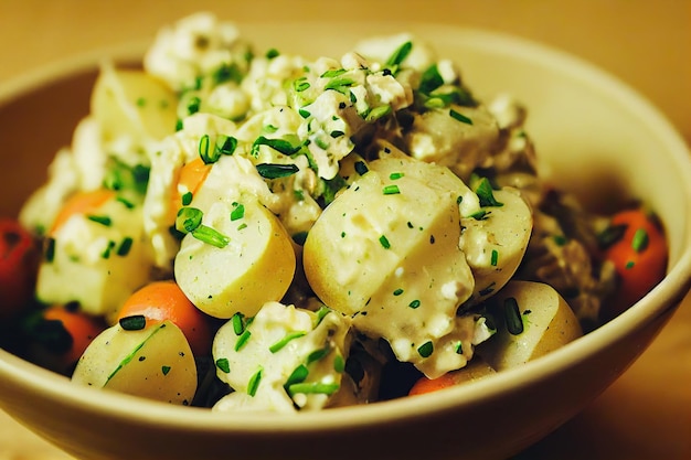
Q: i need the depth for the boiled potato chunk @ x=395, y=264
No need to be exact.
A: 0.31 m
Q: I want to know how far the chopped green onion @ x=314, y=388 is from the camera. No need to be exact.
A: 0.30 m
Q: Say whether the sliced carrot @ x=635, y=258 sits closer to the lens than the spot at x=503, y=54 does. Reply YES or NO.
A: YES
